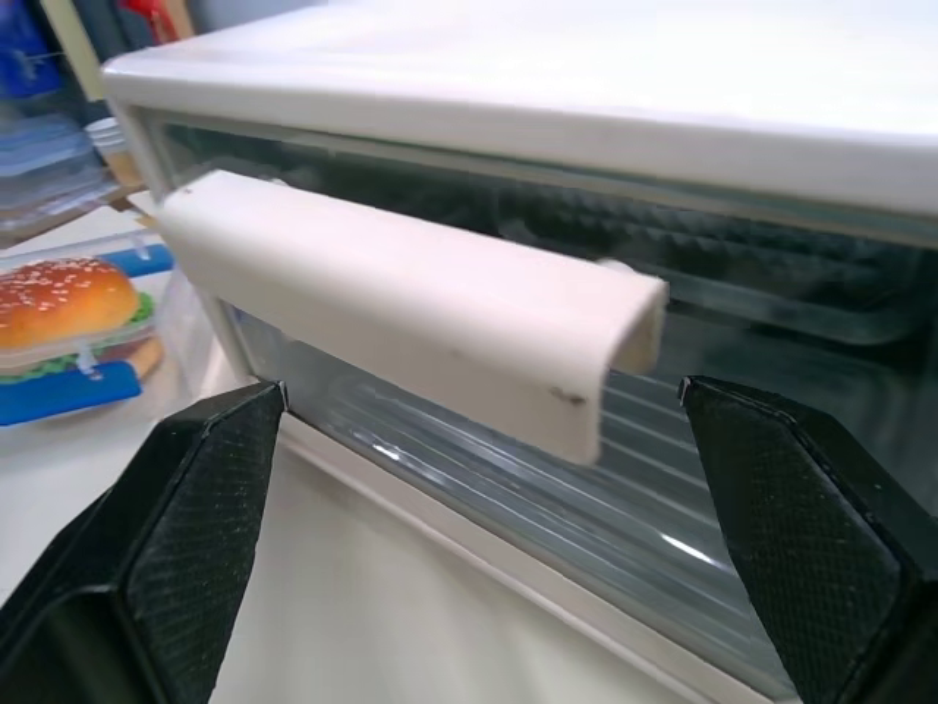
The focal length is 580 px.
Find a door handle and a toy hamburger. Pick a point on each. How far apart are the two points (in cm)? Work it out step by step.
Door handle: at (409, 316), depth ~ 10.6 cm
Toy hamburger: at (65, 308), depth ~ 33.1 cm
Difference across the image ~ 21.9 cm
Depth difference = 33.1 - 10.6 = 22.5 cm
Total distance = sqrt(difference across the image**2 + depth difference**2) = sqrt(21.9**2 + 22.5**2) = 31.4 cm
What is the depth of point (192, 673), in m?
0.07
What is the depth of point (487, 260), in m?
0.11
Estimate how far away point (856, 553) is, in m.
0.06
